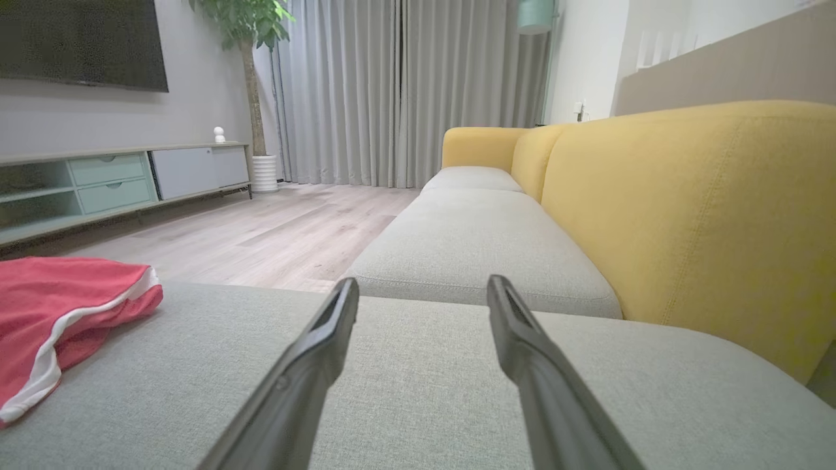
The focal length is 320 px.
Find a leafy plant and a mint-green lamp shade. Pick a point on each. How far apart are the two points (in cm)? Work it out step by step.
Leafy plant: pixel (248, 20), depth ≈ 271.4 cm
Mint-green lamp shade: pixel (535, 27), depth ≈ 267.1 cm
Offset across the image ≈ 247.0 cm
Depth offset = 271.4 - 267.1 = 4.3 cm
Straight-line distance = √(offset across the image² + depth offset²) = √(247.0² + 4.3²) = 247.0 cm
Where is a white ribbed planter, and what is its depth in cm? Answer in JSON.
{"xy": [265, 185], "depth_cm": 321.5}
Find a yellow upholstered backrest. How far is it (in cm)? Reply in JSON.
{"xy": [689, 191], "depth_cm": 49.9}
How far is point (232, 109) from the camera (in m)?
3.053
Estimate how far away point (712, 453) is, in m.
0.243
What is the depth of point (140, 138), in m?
2.239
